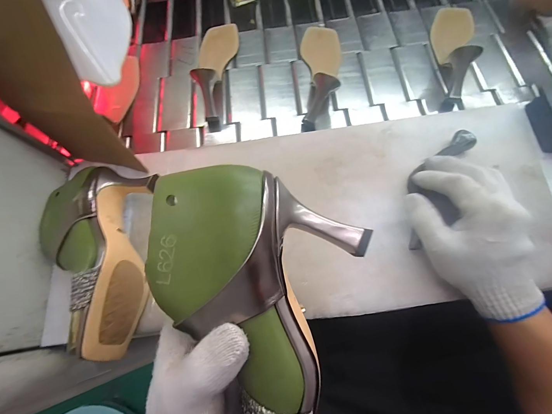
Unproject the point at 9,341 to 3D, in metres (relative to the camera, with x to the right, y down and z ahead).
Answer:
(-0.275, 0.139, 0.273)

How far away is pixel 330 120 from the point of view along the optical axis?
0.475 metres

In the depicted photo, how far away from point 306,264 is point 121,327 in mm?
213

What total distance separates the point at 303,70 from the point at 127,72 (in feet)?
1.127

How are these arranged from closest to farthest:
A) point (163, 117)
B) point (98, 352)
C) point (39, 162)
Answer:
point (98, 352)
point (39, 162)
point (163, 117)

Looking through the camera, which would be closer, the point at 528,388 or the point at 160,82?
the point at 528,388

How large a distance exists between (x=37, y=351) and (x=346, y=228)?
1.220 feet

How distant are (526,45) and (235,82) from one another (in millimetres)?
561

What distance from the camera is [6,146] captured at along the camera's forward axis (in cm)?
29.6

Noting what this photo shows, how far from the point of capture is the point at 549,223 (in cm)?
31.6

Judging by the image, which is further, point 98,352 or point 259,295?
point 98,352

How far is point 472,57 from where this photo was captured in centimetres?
41.1

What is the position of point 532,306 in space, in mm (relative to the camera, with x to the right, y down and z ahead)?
(241, 93, 248)

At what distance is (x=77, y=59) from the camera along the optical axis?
0.995ft

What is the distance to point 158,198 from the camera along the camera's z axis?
0.588 ft

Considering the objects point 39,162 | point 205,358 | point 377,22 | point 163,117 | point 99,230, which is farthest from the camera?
point 377,22

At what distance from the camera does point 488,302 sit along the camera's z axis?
0.851 ft

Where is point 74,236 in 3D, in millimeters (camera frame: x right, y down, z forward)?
(-216, 32, 282)

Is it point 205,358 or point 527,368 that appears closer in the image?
point 205,358

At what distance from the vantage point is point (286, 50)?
51.9 cm

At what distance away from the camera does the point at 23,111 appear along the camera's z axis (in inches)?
12.02

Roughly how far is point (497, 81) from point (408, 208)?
14.59 inches

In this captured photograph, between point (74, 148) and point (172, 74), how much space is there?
0.239m
